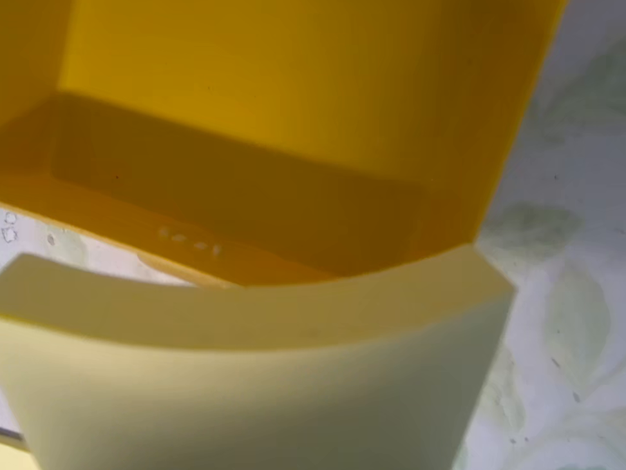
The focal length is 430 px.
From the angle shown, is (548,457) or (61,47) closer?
(61,47)

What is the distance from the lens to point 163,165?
0.199m

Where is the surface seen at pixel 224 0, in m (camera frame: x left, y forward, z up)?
(0.040, 0.191, 0.096)

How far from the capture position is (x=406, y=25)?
191mm

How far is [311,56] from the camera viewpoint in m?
0.192

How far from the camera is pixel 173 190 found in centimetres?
20.0

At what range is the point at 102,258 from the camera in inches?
8.16

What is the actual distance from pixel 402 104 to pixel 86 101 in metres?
0.146

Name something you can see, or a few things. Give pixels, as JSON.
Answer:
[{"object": "pale yellow sticky note", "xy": [252, 418]}]

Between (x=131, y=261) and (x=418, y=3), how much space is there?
167 millimetres

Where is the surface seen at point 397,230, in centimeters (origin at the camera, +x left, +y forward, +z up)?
(-3.5, 20.0, 0.1)

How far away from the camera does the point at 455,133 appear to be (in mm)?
193

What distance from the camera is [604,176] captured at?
0.651ft

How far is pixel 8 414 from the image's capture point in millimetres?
218

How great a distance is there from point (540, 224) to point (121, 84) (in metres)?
0.194

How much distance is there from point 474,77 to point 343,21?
0.058m
